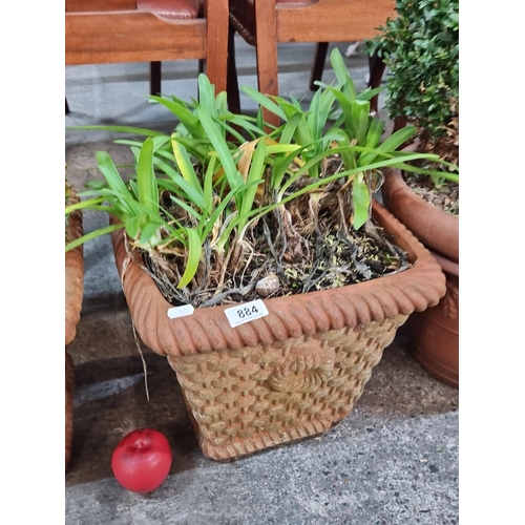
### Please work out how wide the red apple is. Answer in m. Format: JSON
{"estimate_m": 0.074}

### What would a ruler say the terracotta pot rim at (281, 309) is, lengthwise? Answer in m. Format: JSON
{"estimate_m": 0.371}

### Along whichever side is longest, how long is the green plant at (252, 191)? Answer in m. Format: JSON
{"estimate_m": 0.486}

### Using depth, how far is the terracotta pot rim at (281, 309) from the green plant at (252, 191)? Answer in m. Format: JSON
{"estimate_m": 0.150}

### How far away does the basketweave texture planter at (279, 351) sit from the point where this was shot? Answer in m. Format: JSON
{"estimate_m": 1.004}

